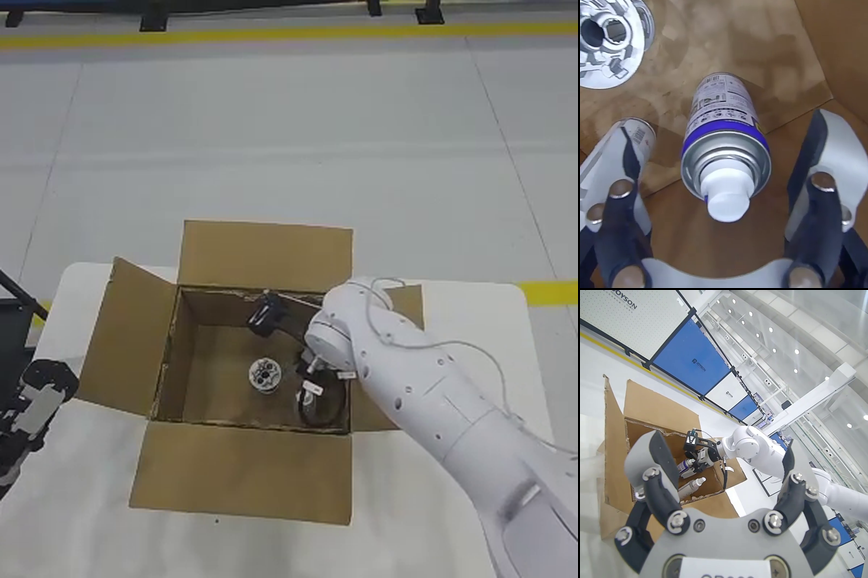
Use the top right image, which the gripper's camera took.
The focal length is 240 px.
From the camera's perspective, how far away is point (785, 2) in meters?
0.153

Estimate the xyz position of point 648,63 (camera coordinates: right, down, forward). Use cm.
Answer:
(-5.9, -6.0, 17.4)

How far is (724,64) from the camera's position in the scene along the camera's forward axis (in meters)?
0.178

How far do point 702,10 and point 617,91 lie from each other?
93 millimetres

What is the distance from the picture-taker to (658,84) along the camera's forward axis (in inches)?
7.28

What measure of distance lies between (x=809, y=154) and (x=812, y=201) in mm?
25

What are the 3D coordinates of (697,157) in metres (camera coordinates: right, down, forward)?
(-0.012, 0.007, 0.103)

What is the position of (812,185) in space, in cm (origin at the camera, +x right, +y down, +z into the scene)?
(2.9, 1.4, 8.1)

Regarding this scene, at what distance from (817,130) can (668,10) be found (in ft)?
0.423

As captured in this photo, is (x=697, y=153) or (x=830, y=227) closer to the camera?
(x=830, y=227)

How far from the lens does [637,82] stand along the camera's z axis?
0.183 m

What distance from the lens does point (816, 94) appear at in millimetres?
196

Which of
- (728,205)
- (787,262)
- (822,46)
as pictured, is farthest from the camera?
(822,46)

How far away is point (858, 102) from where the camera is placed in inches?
5.90

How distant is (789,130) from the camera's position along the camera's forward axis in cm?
20.4

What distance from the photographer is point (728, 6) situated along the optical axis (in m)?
0.153

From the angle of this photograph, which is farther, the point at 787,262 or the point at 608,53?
the point at 608,53

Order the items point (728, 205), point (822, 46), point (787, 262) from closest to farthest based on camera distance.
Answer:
1. point (787, 262)
2. point (728, 205)
3. point (822, 46)

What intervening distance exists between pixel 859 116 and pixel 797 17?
83mm

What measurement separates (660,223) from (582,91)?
127 mm

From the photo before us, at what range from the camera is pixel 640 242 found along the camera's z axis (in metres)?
0.072

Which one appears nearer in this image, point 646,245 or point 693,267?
point 646,245
